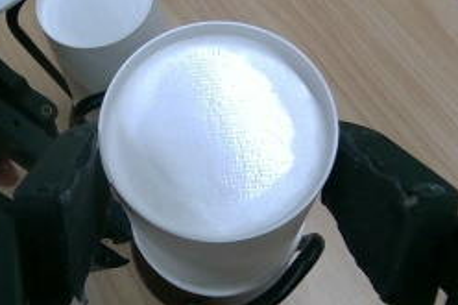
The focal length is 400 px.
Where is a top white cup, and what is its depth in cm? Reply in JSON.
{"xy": [213, 137], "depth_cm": 8.8}
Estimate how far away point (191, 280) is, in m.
0.108
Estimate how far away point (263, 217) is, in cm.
8.0
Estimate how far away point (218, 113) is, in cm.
9.0
